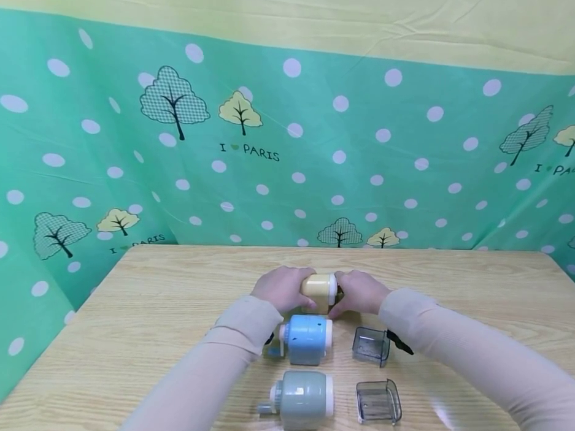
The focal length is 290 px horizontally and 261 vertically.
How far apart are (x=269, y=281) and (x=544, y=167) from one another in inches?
22.50

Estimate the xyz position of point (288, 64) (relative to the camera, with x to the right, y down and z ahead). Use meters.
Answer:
(0.002, -0.247, 0.427)

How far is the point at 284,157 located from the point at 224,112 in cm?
12.9

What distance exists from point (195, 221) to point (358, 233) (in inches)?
14.40

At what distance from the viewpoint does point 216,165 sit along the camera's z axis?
57.4 centimetres

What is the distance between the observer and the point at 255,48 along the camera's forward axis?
419 mm

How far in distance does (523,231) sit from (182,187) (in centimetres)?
75.7

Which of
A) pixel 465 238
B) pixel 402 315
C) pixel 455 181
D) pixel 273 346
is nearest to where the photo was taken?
pixel 402 315

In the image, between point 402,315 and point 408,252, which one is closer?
point 402,315

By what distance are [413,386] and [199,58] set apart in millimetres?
638

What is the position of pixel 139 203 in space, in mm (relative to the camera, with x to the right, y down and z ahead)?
(-324, -29, 684)

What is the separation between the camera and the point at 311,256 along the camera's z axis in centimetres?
65.8

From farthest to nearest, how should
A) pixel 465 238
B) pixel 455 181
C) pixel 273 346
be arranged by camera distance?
pixel 465 238 > pixel 455 181 > pixel 273 346

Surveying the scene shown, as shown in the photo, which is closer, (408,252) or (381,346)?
(381,346)

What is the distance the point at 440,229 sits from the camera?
605 mm

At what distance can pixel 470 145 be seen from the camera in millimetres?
470

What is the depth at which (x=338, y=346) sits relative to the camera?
1.556ft

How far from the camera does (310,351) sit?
419mm

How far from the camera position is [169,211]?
2.175ft

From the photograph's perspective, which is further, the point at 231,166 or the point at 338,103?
the point at 231,166

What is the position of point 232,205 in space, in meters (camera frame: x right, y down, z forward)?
(-0.114, -0.024, 0.629)

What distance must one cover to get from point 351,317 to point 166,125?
502mm

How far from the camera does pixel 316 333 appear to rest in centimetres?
41.5
